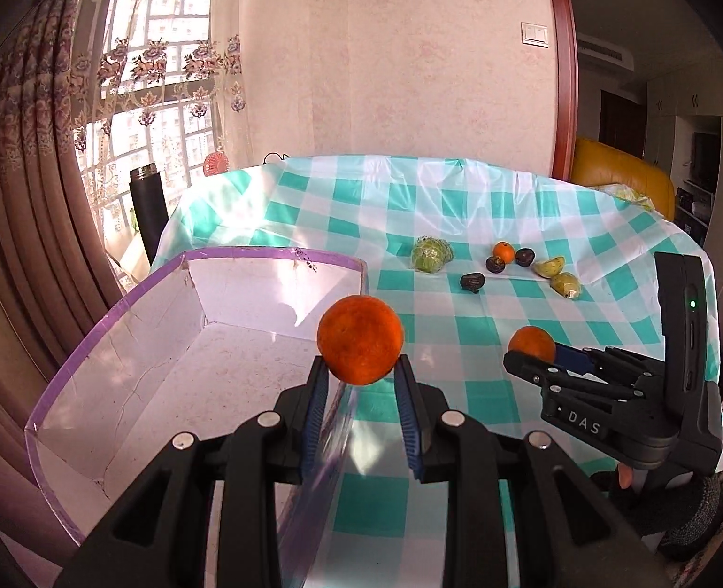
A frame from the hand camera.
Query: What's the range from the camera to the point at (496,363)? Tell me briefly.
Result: Around 12.2 inches.
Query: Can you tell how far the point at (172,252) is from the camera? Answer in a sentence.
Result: The point at (172,252) sits about 12.6 inches away.
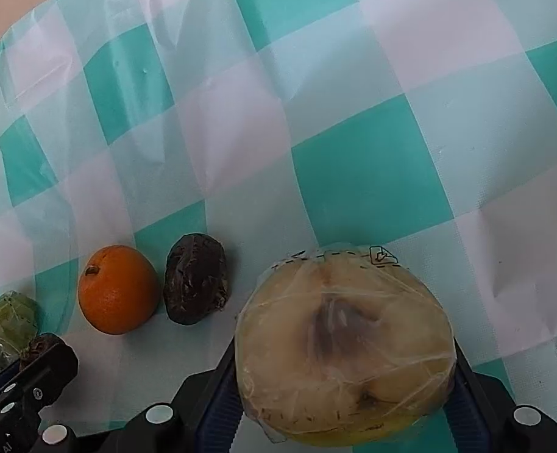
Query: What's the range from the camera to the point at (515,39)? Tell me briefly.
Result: Around 4.8 inches.
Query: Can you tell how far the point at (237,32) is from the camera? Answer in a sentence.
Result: The point at (237,32) sits about 6.9 inches away.
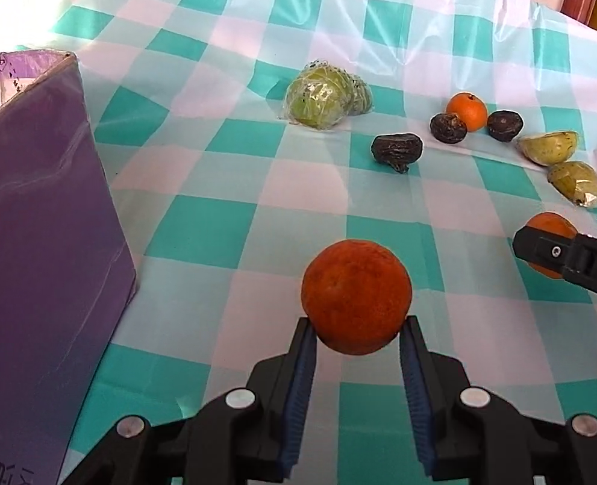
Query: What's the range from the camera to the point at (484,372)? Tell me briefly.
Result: Around 6.1 inches.
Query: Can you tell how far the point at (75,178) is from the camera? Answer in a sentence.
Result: The point at (75,178) sits about 4.6 inches away.
